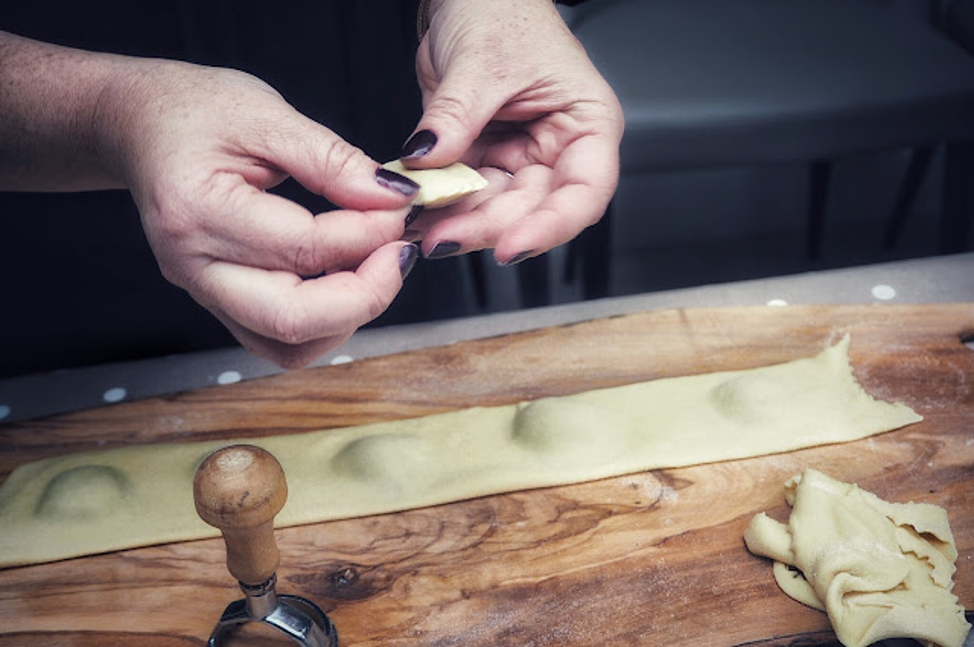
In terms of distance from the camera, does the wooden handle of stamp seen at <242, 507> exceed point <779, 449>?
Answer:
No.
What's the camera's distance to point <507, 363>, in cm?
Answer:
Depth: 82.3 cm.
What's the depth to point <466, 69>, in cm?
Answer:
It's 72.2 cm away.
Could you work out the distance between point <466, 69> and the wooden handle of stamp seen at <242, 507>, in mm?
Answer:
I get 262 mm.
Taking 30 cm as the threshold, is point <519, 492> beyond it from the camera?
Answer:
Yes.
